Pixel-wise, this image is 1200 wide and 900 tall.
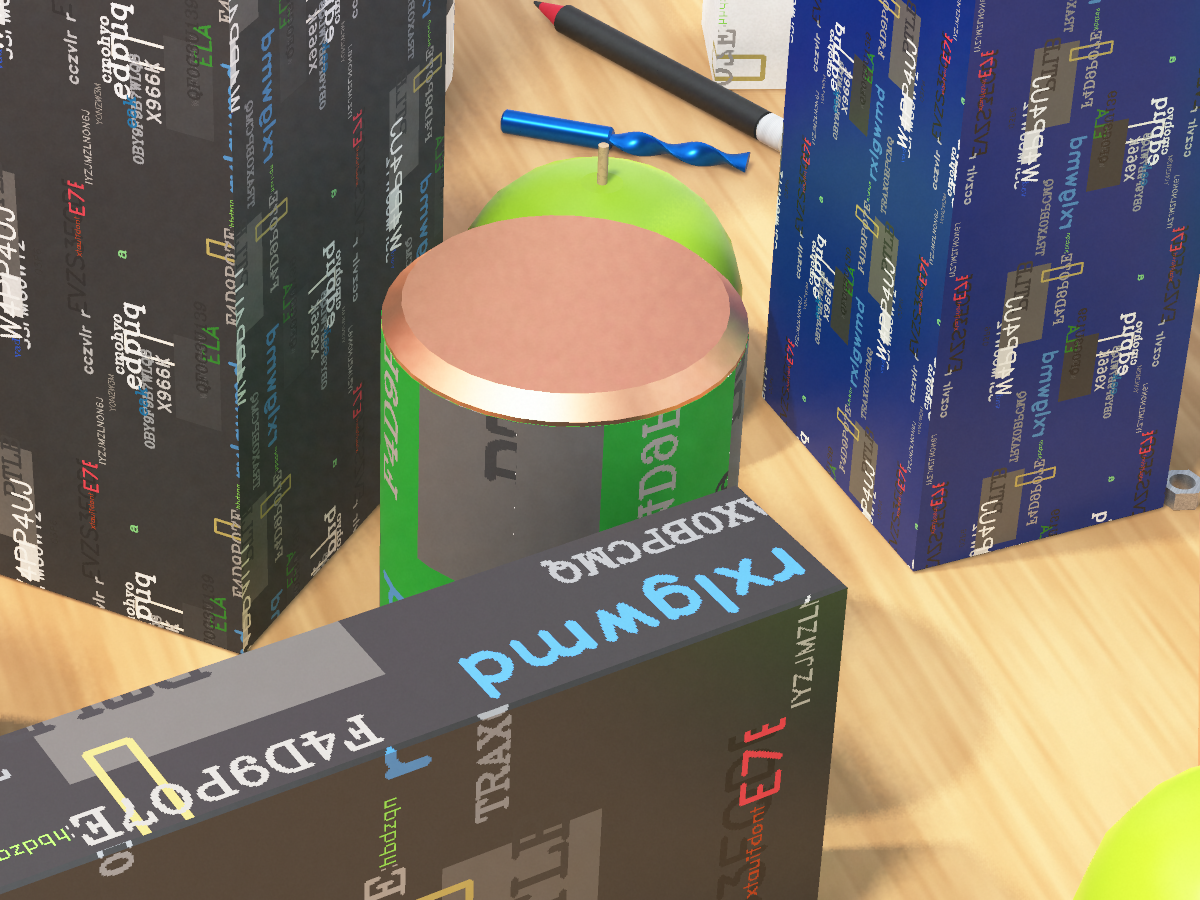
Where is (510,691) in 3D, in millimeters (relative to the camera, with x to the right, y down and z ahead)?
(-16, 43, 654)

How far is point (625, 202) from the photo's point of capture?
2.807 ft

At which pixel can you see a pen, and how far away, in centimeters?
(666,73), 102.2 centimeters

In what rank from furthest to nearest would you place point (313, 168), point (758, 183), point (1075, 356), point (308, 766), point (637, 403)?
1. point (758, 183)
2. point (1075, 356)
3. point (313, 168)
4. point (637, 403)
5. point (308, 766)

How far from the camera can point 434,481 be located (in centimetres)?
72.6

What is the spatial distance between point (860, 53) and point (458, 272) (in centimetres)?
12.5

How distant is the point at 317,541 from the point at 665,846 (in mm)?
167

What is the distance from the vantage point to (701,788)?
2.268 ft

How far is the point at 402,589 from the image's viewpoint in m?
0.75

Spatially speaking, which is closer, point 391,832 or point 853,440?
point 391,832

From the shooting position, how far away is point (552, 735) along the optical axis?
660 millimetres

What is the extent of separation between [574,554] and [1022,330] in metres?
0.17

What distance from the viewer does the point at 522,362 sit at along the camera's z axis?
2.346ft

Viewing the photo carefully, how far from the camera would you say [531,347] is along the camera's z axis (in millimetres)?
719

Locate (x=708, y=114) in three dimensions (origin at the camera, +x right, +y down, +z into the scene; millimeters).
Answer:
(30, -93, 1018)

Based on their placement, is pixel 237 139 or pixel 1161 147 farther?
pixel 1161 147

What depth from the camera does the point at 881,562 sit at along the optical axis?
0.85m

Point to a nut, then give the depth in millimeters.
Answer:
(1182, 490), 870 millimeters

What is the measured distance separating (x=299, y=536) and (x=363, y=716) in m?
0.18
